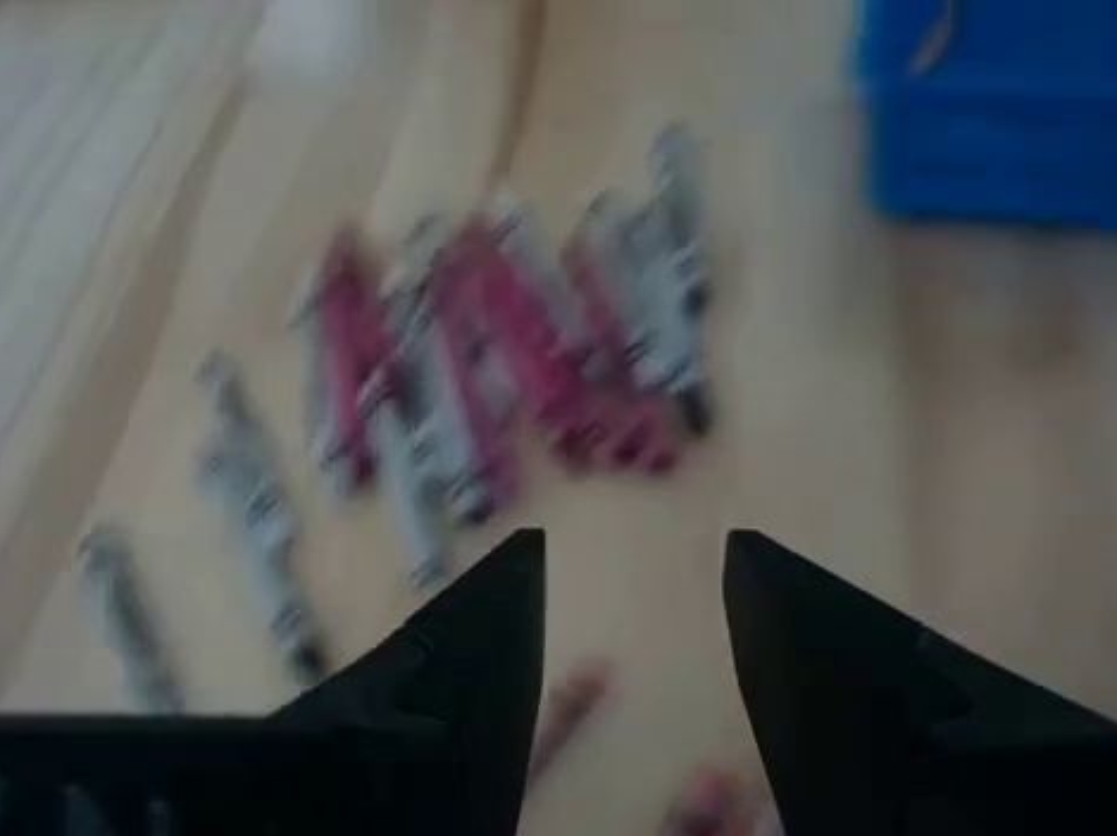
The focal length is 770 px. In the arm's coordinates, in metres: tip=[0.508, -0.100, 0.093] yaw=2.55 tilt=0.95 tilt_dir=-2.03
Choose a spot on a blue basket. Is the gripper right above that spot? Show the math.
Blue basket: pixel (1103, 115)
Going straight down, the gripper lands at: (683, 721)
Error right in the image ~ 0.115 m
Error up in the image ~ 0.123 m
Image right, in the arm's axes = (cos(yaw), sin(yaw)) = (cos(2.55), sin(2.55)) = (-0.830, 0.558)
Image up, in the arm's axes = (-sin(yaw), cos(yaw)) = (-0.558, -0.830)
Move = error right * image right + error up * image up = 0.115 * (-0.830, 0.558) + 0.123 * (-0.558, -0.830) = (-0.164, -0.038) m
Goal = tip + move = (0.508, -0.100) + (-0.164, -0.038) = (0.344, -0.138) m
Length of the move = sqrt((-0.164)**2 + (-0.038)**2) = 0.168 m
Lined up (within 0.02 m)? 0.168 >= 0.02, so no
